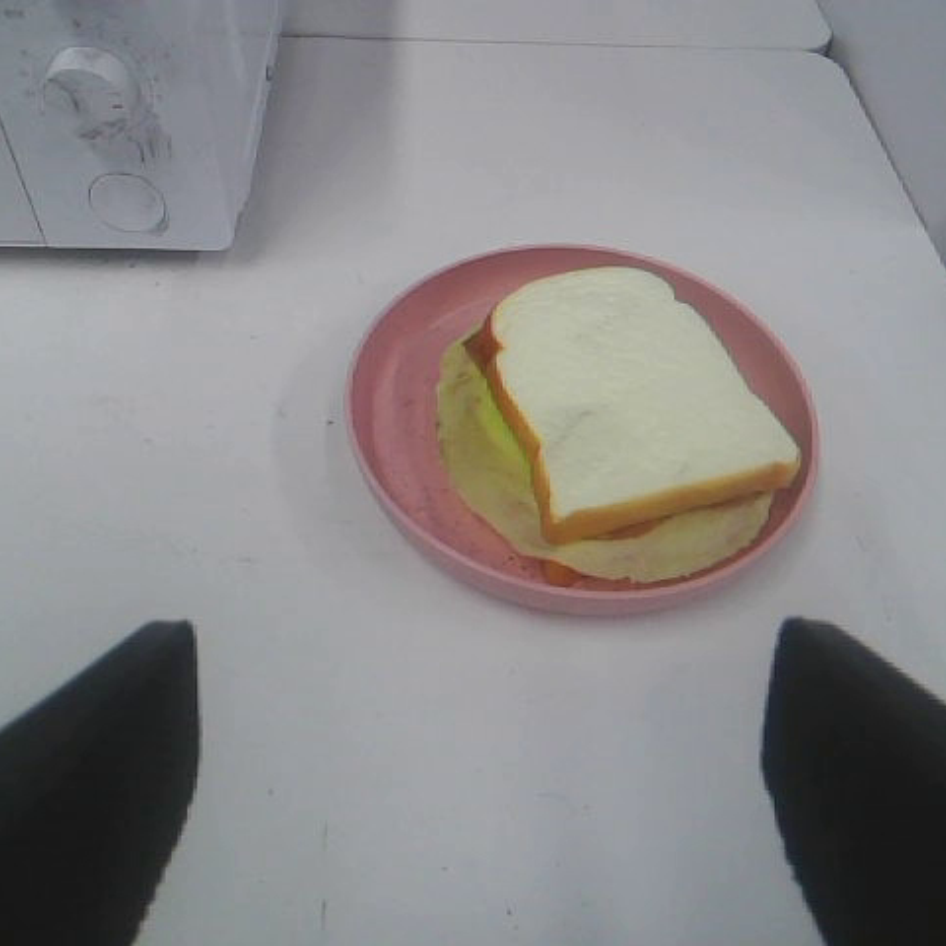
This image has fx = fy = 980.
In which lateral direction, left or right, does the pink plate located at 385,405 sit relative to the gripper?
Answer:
Left
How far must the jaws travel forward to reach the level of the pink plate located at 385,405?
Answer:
Roughly 33.7 centimetres
